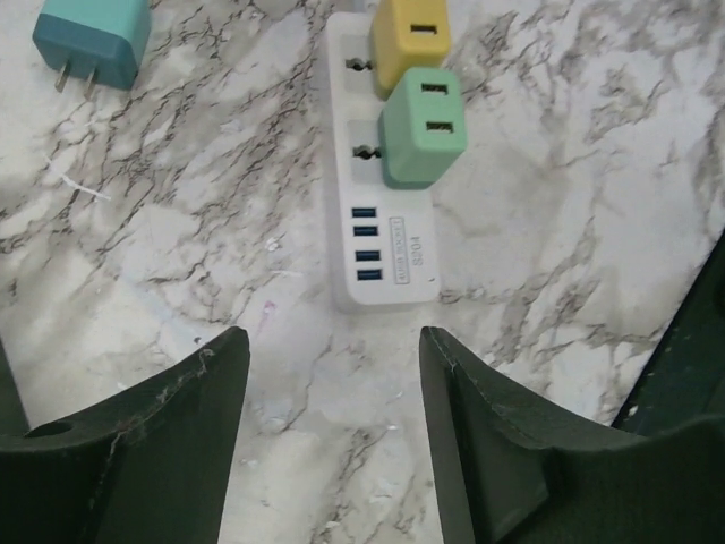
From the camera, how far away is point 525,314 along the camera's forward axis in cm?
28.7

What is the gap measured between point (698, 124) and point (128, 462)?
419 millimetres

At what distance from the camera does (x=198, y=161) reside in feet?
0.845

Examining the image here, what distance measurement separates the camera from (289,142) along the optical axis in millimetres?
272

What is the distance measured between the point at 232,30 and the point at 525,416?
0.274 metres

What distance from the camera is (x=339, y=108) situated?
249 millimetres

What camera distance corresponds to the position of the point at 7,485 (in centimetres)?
4.6

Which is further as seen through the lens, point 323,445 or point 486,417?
point 323,445

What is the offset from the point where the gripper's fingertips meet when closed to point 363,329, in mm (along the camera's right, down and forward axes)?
(8, 10, 113)

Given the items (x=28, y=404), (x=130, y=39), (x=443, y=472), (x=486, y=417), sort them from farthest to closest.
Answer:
1. (x=130, y=39)
2. (x=28, y=404)
3. (x=443, y=472)
4. (x=486, y=417)

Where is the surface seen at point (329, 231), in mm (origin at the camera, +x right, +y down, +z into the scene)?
(-18, -21, 259)

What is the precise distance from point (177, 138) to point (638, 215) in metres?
0.289

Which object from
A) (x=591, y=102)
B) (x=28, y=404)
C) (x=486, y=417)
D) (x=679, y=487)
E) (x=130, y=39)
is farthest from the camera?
(x=591, y=102)

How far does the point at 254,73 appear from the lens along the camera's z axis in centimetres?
27.6

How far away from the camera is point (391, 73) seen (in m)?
0.229

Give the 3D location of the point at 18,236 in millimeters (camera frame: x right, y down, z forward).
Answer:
(-163, -17, 229)

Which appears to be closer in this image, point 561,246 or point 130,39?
point 130,39

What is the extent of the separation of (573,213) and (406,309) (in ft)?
0.440

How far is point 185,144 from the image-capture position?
25.8 cm

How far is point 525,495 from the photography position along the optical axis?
61 millimetres

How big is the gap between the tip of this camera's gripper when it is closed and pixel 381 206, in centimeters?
11.0

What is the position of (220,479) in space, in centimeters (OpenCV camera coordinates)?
(-3.3, 4.9, 11.3)

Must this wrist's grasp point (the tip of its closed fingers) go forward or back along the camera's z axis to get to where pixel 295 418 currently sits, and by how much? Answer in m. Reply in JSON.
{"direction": "forward", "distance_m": 0.095}

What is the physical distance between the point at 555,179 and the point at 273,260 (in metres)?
0.186

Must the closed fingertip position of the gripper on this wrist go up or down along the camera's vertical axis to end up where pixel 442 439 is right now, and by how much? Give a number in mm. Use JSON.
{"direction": "down", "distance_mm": 19}

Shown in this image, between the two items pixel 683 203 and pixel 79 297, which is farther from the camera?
pixel 683 203

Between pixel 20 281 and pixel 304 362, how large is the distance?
13.8 cm
